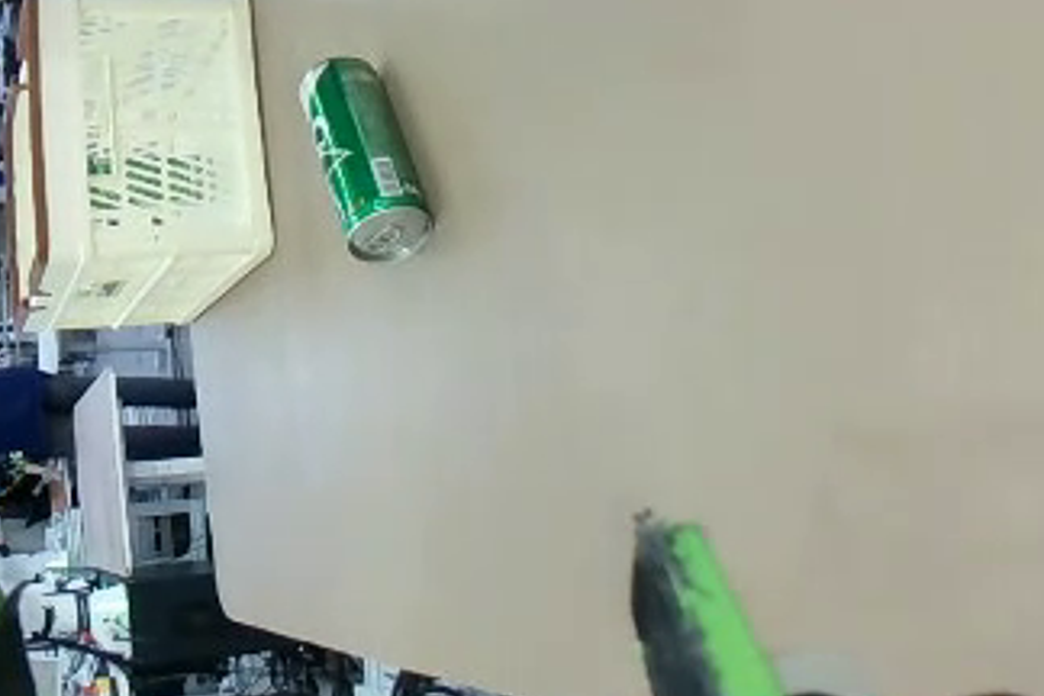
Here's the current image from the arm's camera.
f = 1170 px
Could you tell me whether the green can would fit into a gap 3 centimeters wide? Return a boolean.
false
What does the green can measure lengthwise? A rough figure will do.
about 13 centimeters
Compute the depth of the green can in camera coordinates. A rough figure will do.
about 67 centimeters
